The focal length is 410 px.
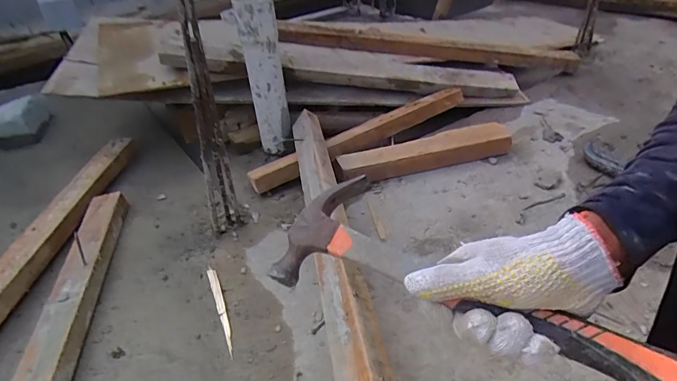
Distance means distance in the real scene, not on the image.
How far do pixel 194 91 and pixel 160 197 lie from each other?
1.261 ft

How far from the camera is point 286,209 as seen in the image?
0.82 metres

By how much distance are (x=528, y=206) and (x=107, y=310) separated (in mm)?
747

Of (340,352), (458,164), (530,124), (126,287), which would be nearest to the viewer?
(340,352)

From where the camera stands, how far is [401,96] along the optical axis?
100.7 centimetres

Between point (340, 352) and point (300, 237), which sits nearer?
point (300, 237)

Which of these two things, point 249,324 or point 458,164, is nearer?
point 249,324

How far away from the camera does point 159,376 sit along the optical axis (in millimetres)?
551

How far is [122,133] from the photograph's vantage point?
1227 millimetres

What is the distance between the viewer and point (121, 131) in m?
1.22

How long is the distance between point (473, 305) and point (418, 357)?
0.873 feet

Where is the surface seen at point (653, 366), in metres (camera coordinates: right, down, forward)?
(0.206, 0.115, 0.267)

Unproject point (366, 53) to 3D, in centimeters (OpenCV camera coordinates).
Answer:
(7.4, -35.7, 106.7)

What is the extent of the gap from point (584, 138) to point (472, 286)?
80.5 centimetres

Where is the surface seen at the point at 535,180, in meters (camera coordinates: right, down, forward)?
(0.396, -0.021, 0.824)

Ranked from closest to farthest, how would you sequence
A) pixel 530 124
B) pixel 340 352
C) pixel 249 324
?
pixel 340 352 → pixel 249 324 → pixel 530 124

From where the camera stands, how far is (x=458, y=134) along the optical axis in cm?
88.0

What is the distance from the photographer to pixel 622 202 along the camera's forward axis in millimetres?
307

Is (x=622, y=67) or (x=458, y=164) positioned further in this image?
(x=622, y=67)

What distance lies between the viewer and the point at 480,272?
11.81 inches

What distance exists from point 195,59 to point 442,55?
2.480 feet

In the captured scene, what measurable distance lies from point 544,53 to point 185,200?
103.7 centimetres

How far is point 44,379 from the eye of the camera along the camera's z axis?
20.20 inches
